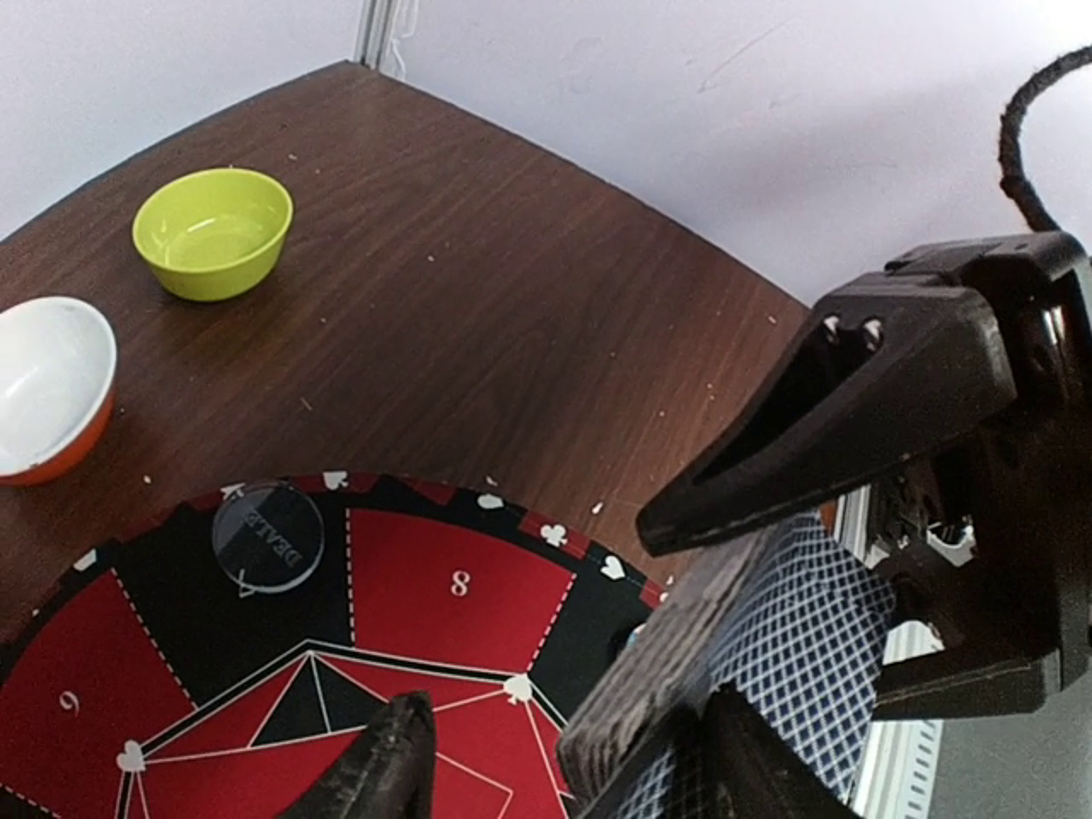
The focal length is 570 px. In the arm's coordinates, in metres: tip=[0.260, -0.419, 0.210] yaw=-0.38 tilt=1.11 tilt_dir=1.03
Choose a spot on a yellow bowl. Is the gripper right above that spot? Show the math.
Yellow bowl: pixel (210, 231)
Spot straight below the gripper: (568, 719)
Offset right in the image ~ -0.225 m
Offset up in the image ~ 0.309 m
Image right, in the arm's axes = (cos(yaw), sin(yaw)) = (cos(-0.38), sin(-0.38)) = (0.929, -0.371)
Image up, in the arm's axes = (-sin(yaw), cos(yaw)) = (0.371, 0.929)
Move = offset right * image right + offset up * image up = -0.225 * (0.929, -0.371) + 0.309 * (0.371, 0.929) = (-0.094, 0.371) m
New position = tip + move = (0.260, -0.419) + (-0.094, 0.371) = (0.166, -0.048) m
Distance to move = sqrt((-0.094)**2 + 0.371**2) = 0.383 m
Lined up (within 0.02 m)? 0.383 >= 0.02, so no
